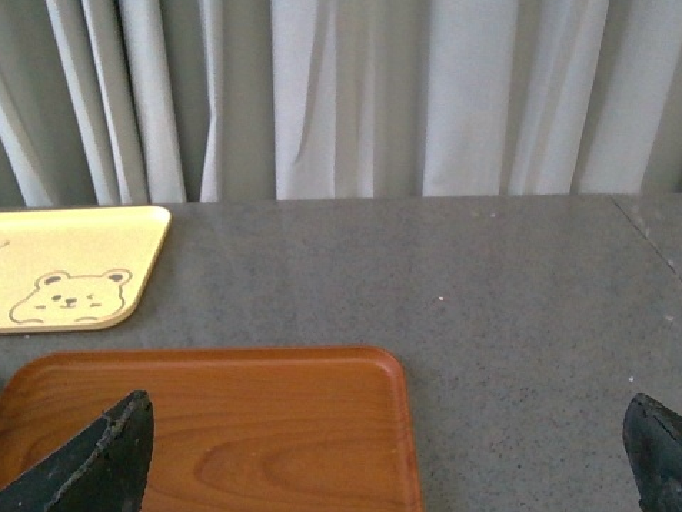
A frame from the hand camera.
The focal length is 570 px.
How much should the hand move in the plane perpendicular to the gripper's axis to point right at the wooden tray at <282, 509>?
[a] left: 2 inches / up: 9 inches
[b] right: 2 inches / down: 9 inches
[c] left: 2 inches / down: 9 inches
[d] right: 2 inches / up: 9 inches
c

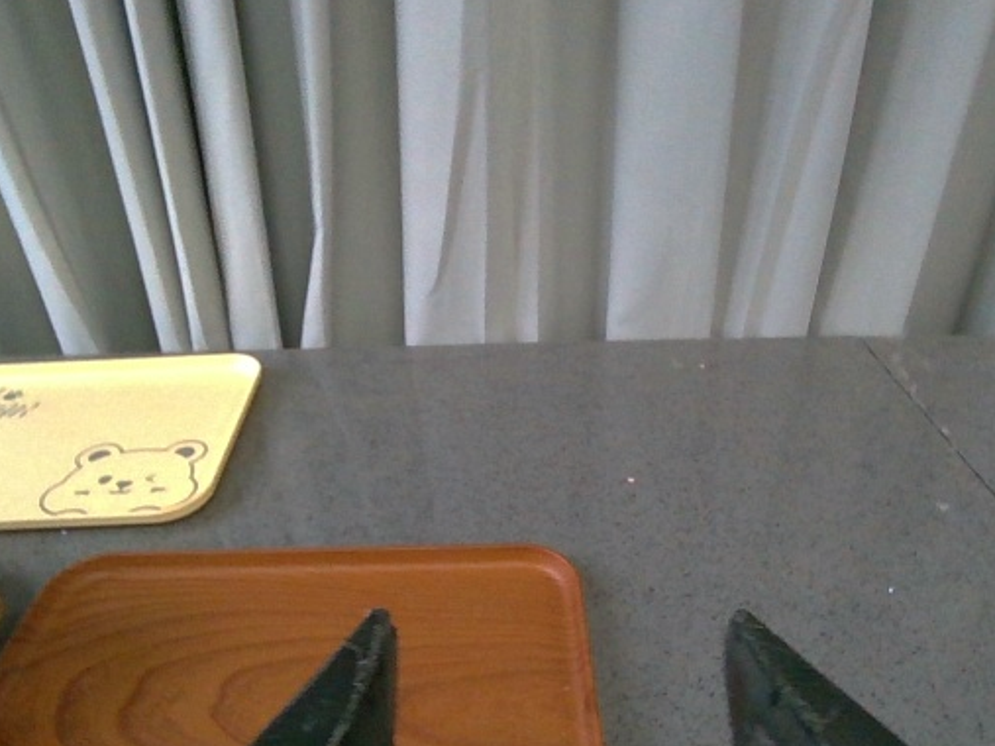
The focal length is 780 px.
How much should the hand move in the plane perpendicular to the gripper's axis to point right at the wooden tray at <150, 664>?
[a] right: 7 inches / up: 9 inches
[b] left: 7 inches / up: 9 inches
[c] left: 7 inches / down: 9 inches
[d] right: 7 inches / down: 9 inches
c

